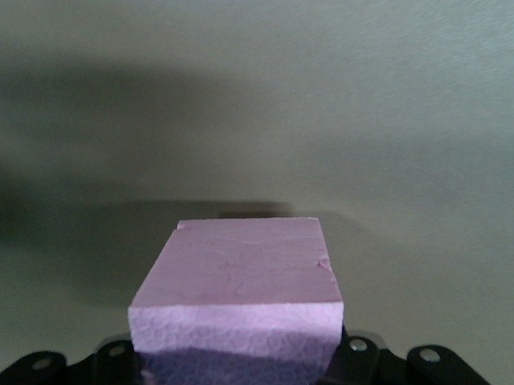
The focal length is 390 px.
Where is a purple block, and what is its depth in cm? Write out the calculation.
Location: (236, 310)
Edges: (129, 312), (342, 309)
Span in pixels = √((342 − 129)² + (312 − 309)²) = 213 px
Physical span ≈ 5.9 cm
Distance from the camera = focal length × physical span ÷ span in pixels = 390 × 5.9 ÷ 213 = 10.8 cm
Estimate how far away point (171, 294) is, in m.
0.110
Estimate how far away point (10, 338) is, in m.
0.227
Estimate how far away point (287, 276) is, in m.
0.119
